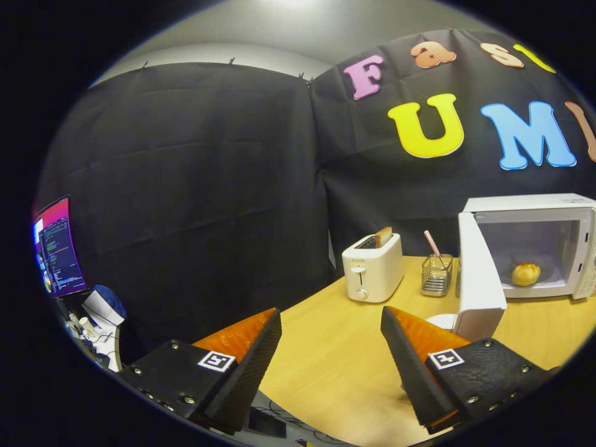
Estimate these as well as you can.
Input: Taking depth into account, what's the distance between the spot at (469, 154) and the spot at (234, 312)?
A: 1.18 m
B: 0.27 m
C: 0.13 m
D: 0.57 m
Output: A: 1.18 m
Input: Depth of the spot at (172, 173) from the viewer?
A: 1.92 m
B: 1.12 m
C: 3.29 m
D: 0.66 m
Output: D: 0.66 m
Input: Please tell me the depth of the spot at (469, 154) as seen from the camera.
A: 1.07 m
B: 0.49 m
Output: B: 0.49 m
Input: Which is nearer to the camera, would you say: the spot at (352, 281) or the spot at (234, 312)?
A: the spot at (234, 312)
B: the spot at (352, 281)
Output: B: the spot at (352, 281)
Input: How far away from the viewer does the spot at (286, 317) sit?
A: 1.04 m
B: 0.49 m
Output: B: 0.49 m
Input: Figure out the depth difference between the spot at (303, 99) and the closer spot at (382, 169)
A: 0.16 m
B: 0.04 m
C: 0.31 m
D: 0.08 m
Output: A: 0.16 m
